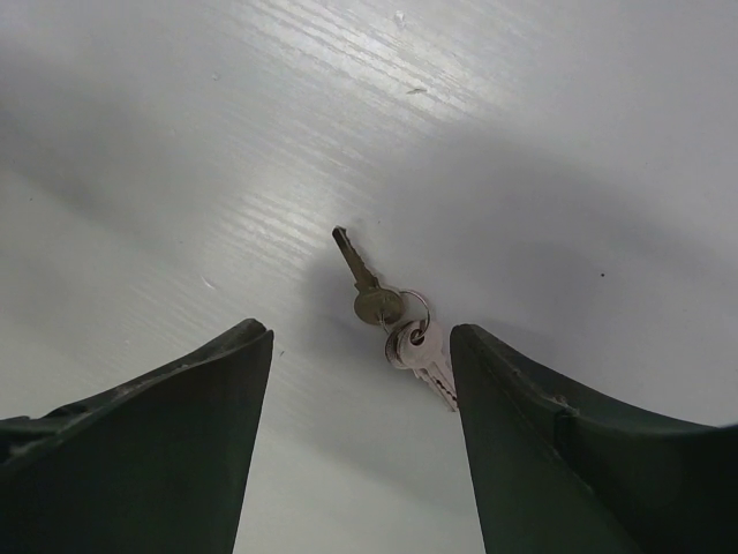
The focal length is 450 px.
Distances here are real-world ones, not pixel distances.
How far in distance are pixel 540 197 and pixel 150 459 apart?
139 millimetres

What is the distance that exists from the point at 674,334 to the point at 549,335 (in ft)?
0.14

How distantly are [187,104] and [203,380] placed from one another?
11.6 centimetres

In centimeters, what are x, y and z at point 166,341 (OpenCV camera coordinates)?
(-8.6, 2.9, 19.4)

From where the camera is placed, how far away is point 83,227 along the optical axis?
186 mm

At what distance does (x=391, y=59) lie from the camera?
0.15 meters

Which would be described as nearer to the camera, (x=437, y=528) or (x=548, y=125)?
(x=548, y=125)

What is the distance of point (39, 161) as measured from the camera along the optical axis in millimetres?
181

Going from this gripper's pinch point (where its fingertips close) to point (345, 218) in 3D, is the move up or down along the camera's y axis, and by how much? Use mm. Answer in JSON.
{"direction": "up", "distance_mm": 39}

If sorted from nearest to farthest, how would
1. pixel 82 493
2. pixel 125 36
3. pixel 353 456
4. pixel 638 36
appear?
pixel 82 493 < pixel 638 36 < pixel 125 36 < pixel 353 456

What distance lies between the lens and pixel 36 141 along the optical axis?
0.18 meters

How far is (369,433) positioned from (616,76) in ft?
0.52

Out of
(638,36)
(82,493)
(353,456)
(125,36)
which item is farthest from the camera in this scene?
(353,456)

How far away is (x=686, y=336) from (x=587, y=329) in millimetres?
34

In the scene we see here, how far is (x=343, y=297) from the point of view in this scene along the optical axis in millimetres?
176

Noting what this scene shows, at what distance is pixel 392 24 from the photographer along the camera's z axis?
0.15 m

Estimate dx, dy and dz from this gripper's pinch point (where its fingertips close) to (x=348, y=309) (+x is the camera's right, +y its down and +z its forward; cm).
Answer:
(-0.4, -0.4, 2.8)

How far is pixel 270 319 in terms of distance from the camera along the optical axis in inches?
7.24

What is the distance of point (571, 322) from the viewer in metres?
0.17

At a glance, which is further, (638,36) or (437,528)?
(437,528)

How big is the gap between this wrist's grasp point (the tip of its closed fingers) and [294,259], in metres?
0.04

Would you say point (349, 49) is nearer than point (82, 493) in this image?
No

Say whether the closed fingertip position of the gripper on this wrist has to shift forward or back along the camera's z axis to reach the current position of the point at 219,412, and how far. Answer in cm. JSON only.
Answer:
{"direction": "back", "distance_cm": 5.2}

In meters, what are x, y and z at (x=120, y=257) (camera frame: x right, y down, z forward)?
(-0.102, -0.006, 0.187)

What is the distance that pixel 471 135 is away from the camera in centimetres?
15.4

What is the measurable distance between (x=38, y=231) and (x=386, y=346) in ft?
0.51

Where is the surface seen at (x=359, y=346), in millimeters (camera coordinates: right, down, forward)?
(-3, 29, 181)
